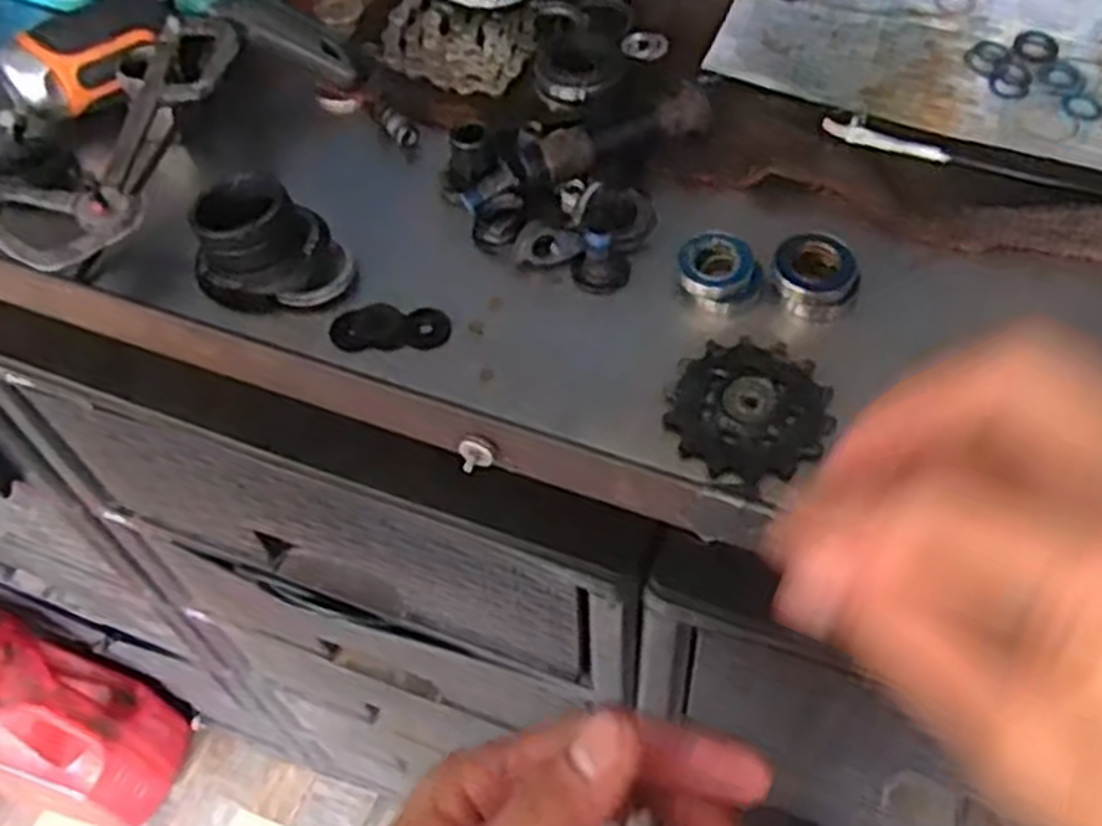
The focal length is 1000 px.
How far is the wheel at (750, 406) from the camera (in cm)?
32.9
